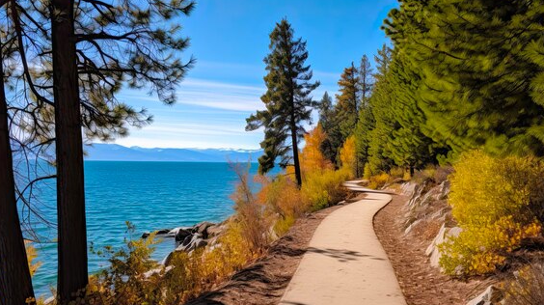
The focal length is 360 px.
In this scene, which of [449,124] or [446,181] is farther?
[446,181]

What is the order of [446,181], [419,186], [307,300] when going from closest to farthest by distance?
[307,300]
[446,181]
[419,186]

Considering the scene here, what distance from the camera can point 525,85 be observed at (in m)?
5.43

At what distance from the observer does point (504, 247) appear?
5942mm

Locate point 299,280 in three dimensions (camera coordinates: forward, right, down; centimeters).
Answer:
(676, 52, 240)

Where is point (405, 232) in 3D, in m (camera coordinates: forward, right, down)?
(11.44, 4.25, 2.53)

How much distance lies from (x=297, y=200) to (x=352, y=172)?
39.8m

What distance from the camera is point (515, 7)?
6.02 m

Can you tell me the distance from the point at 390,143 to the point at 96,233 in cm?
2312

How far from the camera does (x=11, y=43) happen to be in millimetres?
6898

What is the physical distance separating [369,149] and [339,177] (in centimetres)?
1582

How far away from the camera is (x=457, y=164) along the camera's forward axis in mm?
10015

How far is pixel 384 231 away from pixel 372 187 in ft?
79.3

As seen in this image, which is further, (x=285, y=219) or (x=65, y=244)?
(x=285, y=219)

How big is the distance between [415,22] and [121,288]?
1199 cm

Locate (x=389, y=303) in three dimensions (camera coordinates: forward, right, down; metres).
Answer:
(5.49, 1.79, 2.31)

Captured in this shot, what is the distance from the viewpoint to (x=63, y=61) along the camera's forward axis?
19.8 ft

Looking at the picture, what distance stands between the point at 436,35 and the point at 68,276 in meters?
7.32

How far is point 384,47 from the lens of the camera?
123 feet

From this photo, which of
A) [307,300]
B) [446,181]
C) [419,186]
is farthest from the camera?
[419,186]

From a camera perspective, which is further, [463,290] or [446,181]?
[446,181]

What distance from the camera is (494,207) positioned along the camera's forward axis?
6428mm

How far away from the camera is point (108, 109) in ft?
25.6
